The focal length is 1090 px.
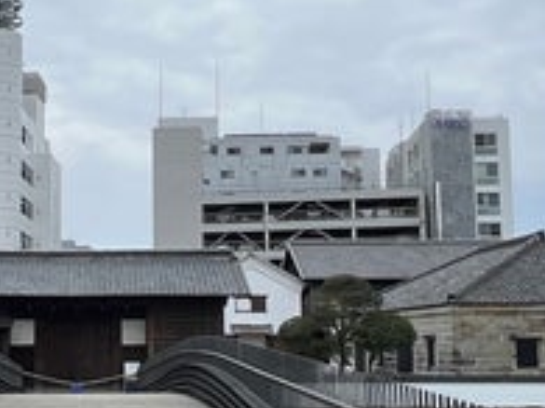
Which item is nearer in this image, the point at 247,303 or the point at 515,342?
the point at 515,342

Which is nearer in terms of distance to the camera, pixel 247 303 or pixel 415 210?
pixel 247 303

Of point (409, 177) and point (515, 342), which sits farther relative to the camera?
point (409, 177)

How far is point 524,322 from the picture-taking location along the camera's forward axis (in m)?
32.1

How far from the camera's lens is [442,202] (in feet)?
243

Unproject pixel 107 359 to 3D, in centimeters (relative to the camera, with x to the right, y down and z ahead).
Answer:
(-486, 457, 3155)

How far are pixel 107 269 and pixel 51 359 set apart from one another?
3565 millimetres

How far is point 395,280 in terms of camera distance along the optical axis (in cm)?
4777

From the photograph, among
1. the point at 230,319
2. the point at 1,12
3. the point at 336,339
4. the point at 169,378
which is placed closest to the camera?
the point at 169,378

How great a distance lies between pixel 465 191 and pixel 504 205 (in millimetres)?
3651

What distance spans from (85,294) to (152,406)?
14.8 m

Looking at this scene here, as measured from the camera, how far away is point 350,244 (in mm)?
49636

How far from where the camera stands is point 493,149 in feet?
255

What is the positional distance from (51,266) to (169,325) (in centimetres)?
473

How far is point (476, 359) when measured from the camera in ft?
104

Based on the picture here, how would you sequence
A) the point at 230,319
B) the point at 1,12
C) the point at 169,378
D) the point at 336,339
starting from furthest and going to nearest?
1. the point at 1,12
2. the point at 230,319
3. the point at 336,339
4. the point at 169,378

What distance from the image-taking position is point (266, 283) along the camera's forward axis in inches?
1677

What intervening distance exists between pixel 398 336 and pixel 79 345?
9247 millimetres

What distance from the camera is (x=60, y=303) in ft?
104

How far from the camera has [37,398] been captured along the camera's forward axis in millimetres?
17677

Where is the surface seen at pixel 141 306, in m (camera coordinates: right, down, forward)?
(-3.88, 3.00, 31.70)

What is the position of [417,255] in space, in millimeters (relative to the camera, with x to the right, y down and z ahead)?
(6264, 2321, 49890)

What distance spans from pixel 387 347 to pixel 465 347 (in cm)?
316
